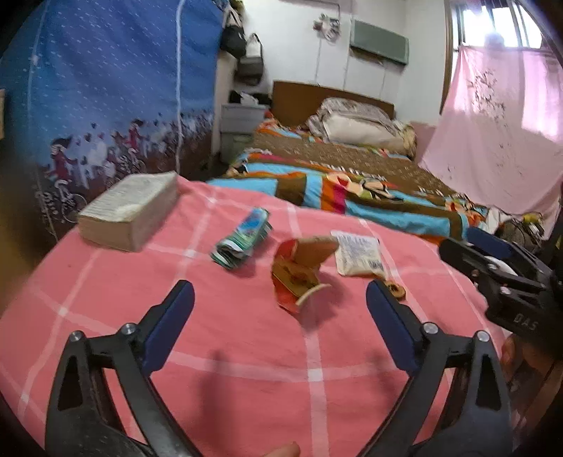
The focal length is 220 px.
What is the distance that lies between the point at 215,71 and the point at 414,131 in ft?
6.283

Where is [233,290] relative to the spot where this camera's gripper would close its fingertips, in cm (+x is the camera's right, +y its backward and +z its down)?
(-3.4, -3.1, 1.7)

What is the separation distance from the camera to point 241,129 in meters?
1.874

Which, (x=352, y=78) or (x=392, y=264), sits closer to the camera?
(x=392, y=264)

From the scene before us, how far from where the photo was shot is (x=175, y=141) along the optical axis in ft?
3.167

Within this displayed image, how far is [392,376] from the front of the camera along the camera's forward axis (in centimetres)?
10.3

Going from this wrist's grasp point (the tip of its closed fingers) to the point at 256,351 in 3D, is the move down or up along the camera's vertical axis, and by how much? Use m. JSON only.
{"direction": "down", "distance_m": 0.046}

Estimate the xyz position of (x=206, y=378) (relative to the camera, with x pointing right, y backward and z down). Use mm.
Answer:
(-42, -99, 91)

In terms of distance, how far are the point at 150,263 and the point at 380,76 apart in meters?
2.778

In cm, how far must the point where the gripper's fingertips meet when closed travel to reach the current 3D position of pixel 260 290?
4.1

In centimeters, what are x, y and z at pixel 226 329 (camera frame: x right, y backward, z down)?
(-3.5, -13.2, 7.2)

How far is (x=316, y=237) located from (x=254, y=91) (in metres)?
2.478

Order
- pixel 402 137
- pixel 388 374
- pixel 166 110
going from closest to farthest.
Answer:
pixel 388 374, pixel 166 110, pixel 402 137

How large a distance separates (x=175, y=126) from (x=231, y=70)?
1.420 m

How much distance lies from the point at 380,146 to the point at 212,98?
4.886 feet

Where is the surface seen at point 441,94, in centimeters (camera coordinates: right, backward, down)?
(141.8, -120.1, -112.6)

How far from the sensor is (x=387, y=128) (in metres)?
1.699

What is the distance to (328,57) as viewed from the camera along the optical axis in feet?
6.034

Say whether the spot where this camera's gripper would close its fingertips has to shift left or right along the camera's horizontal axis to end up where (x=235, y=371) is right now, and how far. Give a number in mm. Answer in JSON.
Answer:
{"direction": "left", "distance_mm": 25}

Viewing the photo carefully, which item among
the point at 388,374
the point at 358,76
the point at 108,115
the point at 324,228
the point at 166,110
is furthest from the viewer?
the point at 358,76

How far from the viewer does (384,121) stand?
5.557 ft

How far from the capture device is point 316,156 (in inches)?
45.39

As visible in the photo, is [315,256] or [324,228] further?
[324,228]

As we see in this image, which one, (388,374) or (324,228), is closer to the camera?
(388,374)

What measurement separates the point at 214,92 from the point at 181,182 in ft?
4.913

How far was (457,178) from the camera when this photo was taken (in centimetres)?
109.3

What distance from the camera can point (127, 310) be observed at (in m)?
0.125
